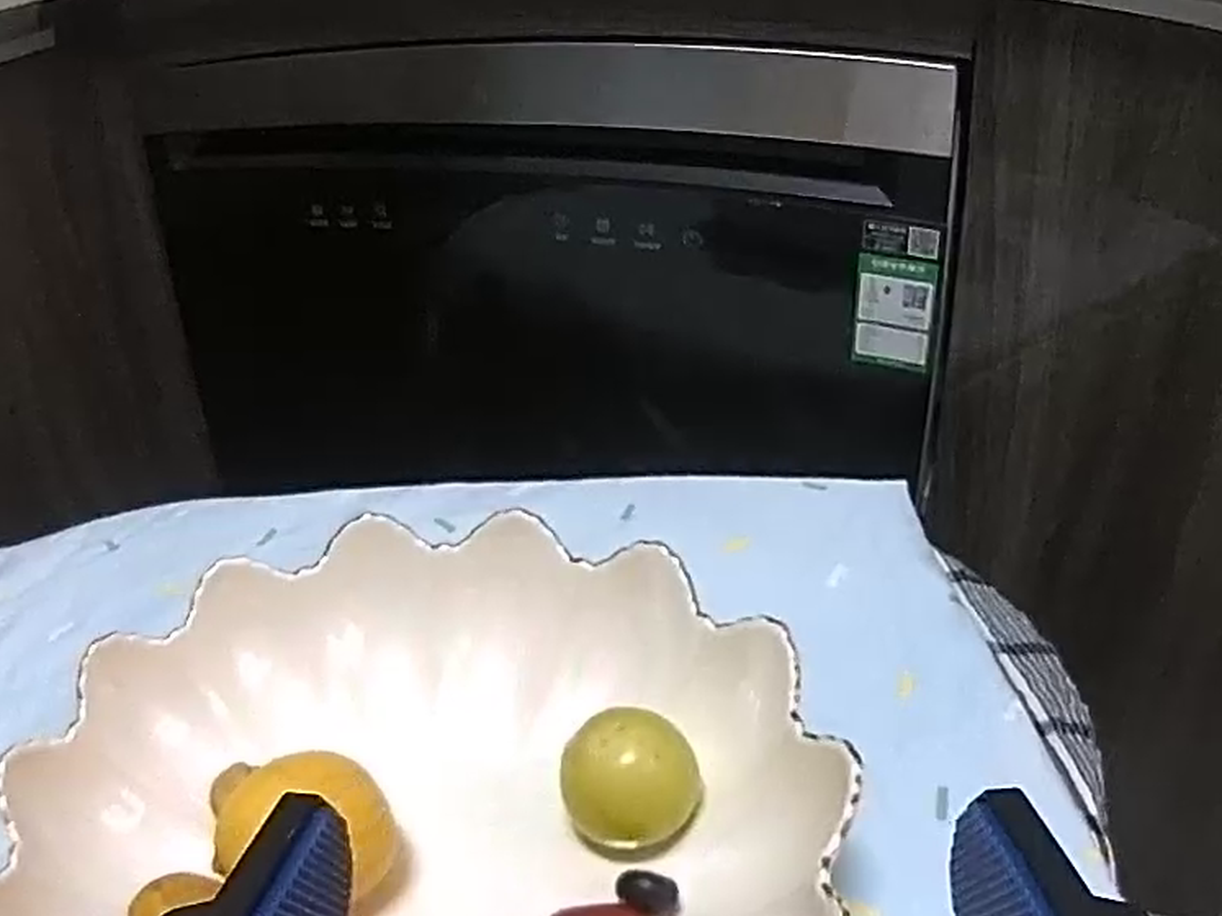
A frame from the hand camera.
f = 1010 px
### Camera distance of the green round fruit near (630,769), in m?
~0.323 m

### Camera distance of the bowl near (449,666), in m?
~0.394 m

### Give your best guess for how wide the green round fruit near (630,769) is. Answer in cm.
~4.8 cm

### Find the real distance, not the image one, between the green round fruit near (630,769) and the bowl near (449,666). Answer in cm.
~10.5 cm

